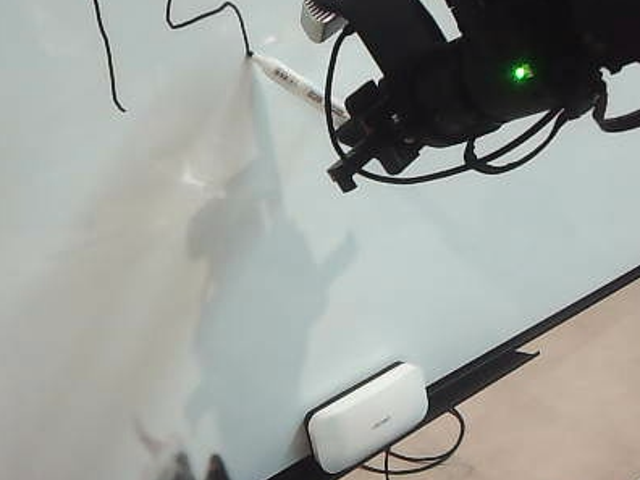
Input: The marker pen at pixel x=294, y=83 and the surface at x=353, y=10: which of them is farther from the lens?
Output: marker pen at pixel x=294, y=83
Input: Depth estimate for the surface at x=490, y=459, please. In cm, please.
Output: 163.3
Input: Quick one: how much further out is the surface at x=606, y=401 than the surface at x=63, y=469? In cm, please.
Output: 116.4
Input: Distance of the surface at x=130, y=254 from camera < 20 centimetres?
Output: No.
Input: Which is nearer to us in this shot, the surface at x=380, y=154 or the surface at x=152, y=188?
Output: surface at x=380, y=154
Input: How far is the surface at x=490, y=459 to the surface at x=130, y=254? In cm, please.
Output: 126.7
